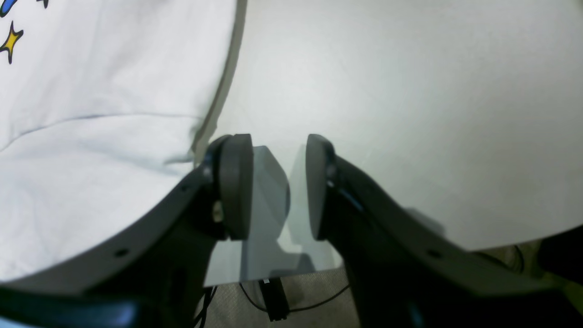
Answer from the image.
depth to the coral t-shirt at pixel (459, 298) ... Not visible.
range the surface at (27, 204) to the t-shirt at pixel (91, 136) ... 6 centimetres.
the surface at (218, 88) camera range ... 13 centimetres.
